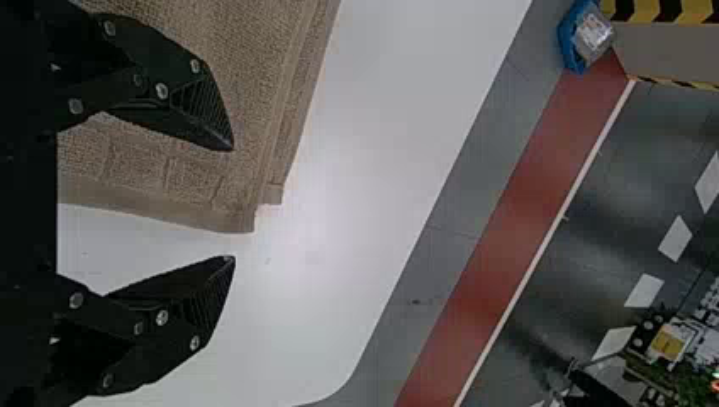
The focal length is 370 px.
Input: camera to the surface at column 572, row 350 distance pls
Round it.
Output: 15ft
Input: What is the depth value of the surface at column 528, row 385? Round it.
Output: 13ft
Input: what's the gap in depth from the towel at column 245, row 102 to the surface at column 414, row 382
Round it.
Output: 7ft
